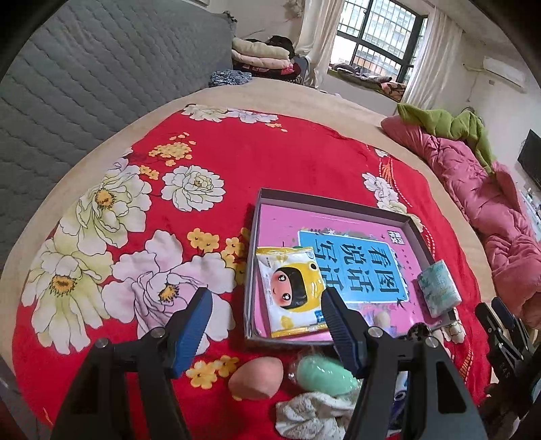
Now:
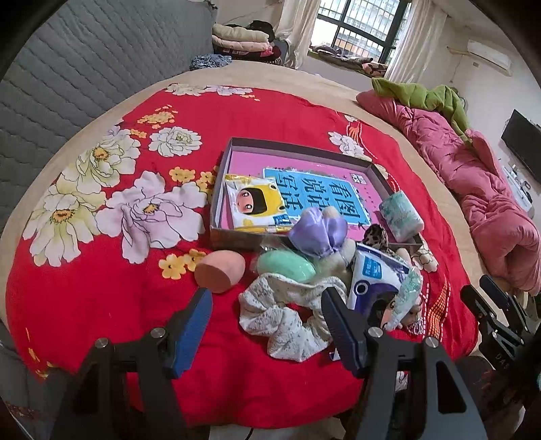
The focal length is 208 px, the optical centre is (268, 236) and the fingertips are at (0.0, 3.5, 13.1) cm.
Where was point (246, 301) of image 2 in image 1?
[286, 416]
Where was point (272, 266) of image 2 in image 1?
[314, 382]
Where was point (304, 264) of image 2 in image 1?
[347, 378]
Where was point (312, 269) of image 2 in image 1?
[353, 381]
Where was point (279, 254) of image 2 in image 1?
[321, 367]
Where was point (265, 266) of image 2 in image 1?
[307, 381]
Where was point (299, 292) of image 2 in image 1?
[341, 411]
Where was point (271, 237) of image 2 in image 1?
[314, 346]
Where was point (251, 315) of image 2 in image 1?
[288, 422]
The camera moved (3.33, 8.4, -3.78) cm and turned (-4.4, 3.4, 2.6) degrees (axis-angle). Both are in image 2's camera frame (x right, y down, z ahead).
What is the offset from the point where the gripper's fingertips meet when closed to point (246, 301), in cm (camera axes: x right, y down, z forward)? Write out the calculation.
Match in image 1: (286, 416)
Lens distortion: too large to triangulate
Depth ≈ 17.8 cm
Right of the camera ≈ -1.9 cm
Down from the camera ≈ 5.8 cm
Offset = (right, down, depth) - fingertips = (-1.9, 5.8, 17.8) - (0.0, 3.5, 13.1) = (-1.9, 2.3, 4.7) cm
If I closed now, would that point be between the fingertips? no
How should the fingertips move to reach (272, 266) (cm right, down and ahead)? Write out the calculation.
Match in image 1: (314, 382)
Lens distortion: too large to triangulate
Depth ≈ 19.5 cm
Right of the camera = (x - centre x) × depth / focal length = (272 - 268) × 19.5 / 208 = 0.4 cm
Down from the camera = (y - centre y) × depth / focal length = (266 - 236) × 19.5 / 208 = 2.8 cm
Offset = (right, down, depth) - fingertips = (0.4, 2.8, 19.5) - (0.0, 3.5, 13.1) = (0.4, -0.7, 6.4) cm
If I closed now, would that point be between the fingertips? no
